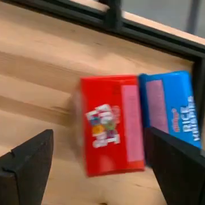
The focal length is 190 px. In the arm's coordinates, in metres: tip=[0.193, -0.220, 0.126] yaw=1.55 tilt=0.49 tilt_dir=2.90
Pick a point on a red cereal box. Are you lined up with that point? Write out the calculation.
Red cereal box: pixel (113, 124)
Where the gripper would land: (95, 132)
Offset right in the picture ~ 0.012 m
Offset up in the picture ~ 0.005 m
Picture right, in the arm's axes = (cos(yaw), sin(yaw)) = (cos(1.55), sin(1.55)) = (0.021, 1.000)
Picture up, in the arm's axes = (-sin(yaw), cos(yaw)) = (-1.000, 0.021)
Move = offset right * picture right + offset up * picture up = 0.012 * (0.021, 1.000) + 0.005 * (-1.000, 0.021) = (-0.005, 0.012) m
New position = tip + move = (0.193, -0.220) + (-0.005, 0.012) = (0.188, -0.208) m
Length of the move = sqrt((-0.005)**2 + 0.012**2) = 0.013 m
Lined up (within 0.02 m)? 0.013 < 0.02, so yes
